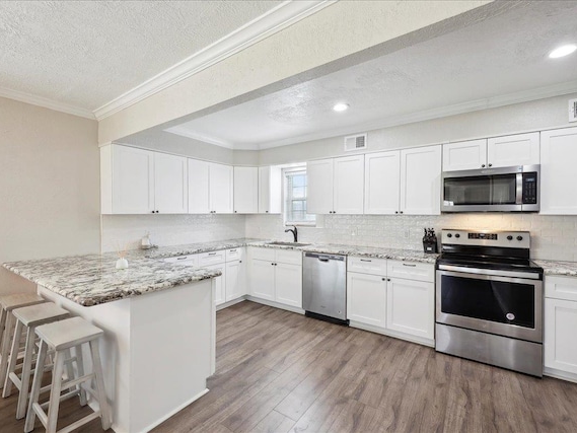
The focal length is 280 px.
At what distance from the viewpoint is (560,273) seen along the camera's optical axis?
7.88ft

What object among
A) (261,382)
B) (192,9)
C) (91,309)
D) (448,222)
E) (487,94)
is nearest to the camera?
(192,9)

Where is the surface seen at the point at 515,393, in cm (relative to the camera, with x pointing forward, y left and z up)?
(227, -182, -143)

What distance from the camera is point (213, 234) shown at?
4715 millimetres

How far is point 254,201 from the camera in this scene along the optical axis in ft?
15.9

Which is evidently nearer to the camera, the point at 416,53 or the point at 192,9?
the point at 192,9

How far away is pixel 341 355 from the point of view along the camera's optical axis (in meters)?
2.86

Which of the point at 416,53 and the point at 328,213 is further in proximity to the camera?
the point at 328,213

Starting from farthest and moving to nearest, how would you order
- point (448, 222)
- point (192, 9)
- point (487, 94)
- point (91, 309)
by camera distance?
1. point (448, 222)
2. point (487, 94)
3. point (91, 309)
4. point (192, 9)

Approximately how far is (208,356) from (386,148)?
3107 millimetres

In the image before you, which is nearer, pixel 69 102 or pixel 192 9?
pixel 192 9

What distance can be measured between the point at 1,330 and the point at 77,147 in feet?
6.33

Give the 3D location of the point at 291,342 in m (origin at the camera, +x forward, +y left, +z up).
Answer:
(3.12, -0.03, -1.42)

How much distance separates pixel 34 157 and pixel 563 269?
5109 millimetres

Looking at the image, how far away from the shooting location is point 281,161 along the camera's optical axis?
462 centimetres

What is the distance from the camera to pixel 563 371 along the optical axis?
96.5 inches

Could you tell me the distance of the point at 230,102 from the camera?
6.54 ft

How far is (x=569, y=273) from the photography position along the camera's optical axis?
93.1 inches

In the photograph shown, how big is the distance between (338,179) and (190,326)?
2781mm

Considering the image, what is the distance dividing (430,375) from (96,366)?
266cm

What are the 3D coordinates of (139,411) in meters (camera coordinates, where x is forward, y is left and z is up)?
(1.77, 0.97, -1.26)

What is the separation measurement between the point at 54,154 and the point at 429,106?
164 inches

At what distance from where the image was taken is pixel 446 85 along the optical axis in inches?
103
